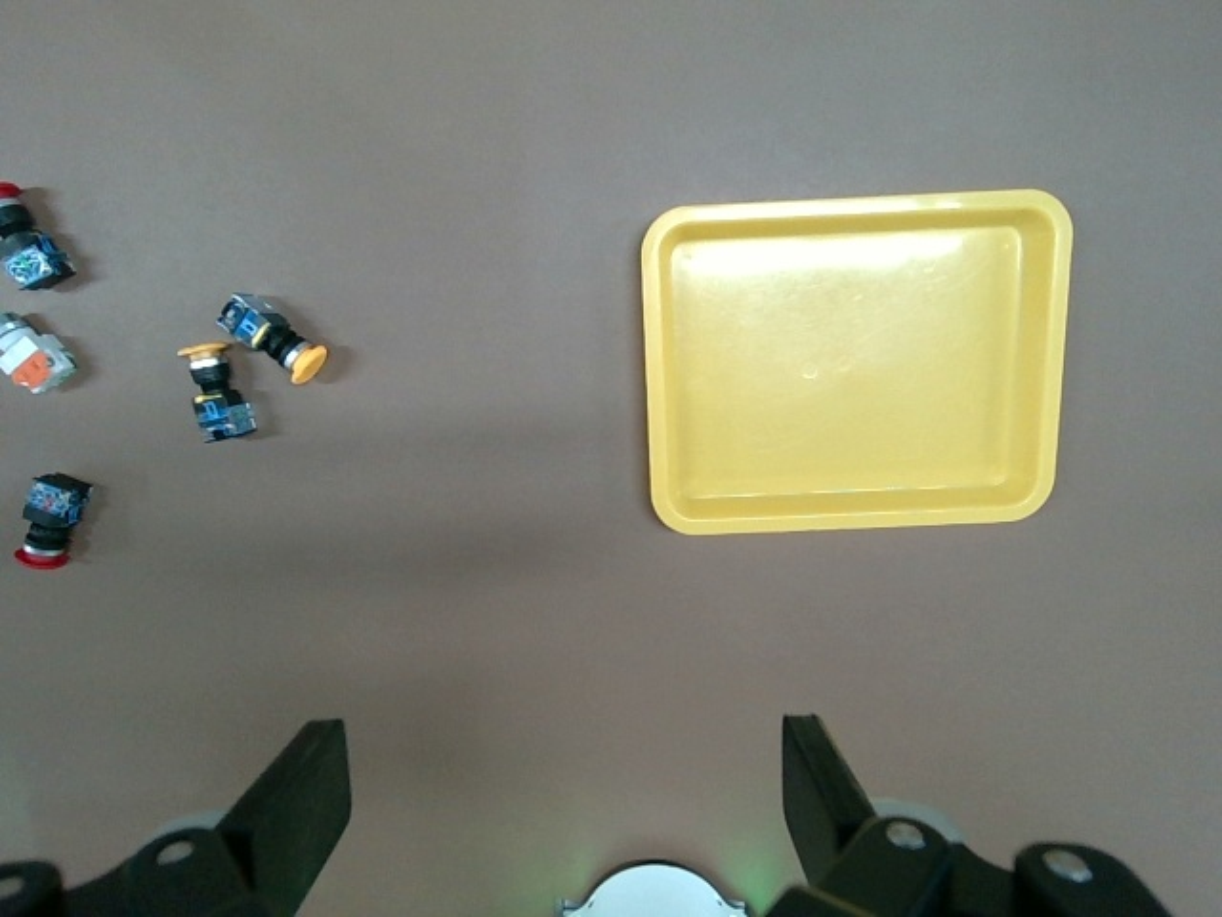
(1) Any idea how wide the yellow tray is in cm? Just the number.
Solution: 32.9
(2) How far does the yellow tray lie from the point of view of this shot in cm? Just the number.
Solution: 61.2
